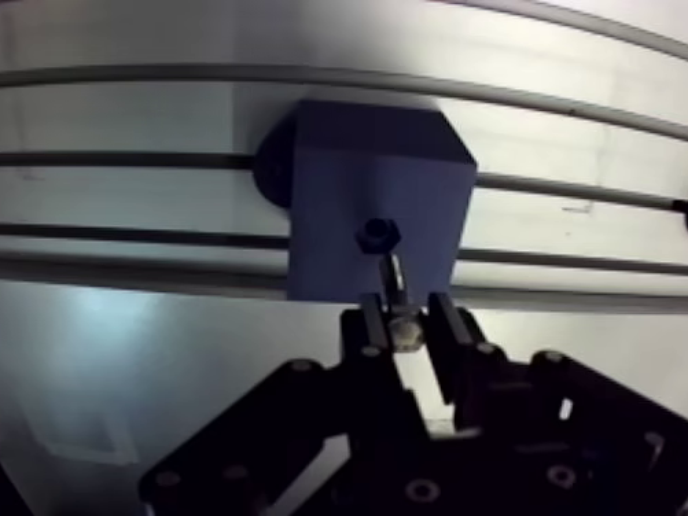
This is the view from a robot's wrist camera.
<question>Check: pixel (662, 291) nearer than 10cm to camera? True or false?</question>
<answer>False.</answer>
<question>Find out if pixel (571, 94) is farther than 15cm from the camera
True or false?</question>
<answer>True.</answer>
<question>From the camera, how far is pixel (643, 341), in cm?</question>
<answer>About 35.2cm.</answer>
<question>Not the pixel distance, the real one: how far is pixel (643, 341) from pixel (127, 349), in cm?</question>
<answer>About 37.7cm.</answer>
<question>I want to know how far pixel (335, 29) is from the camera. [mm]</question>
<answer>About 240mm.</answer>
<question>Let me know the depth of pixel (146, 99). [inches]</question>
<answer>About 10.0in.</answer>
